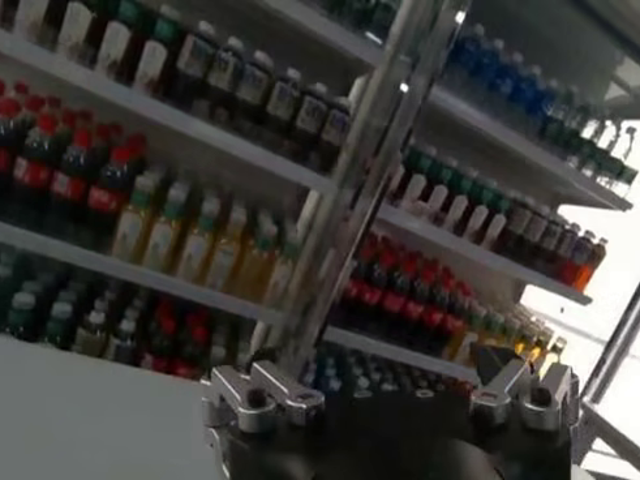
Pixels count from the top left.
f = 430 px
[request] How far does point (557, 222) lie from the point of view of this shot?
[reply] 1294 mm.
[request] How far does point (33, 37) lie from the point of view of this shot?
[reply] 916 mm.
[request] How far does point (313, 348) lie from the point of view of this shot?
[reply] 1019 mm.
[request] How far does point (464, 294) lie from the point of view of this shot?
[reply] 1251 mm.
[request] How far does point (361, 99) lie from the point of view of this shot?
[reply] 1088 mm.
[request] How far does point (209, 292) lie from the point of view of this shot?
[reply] 1047 mm.
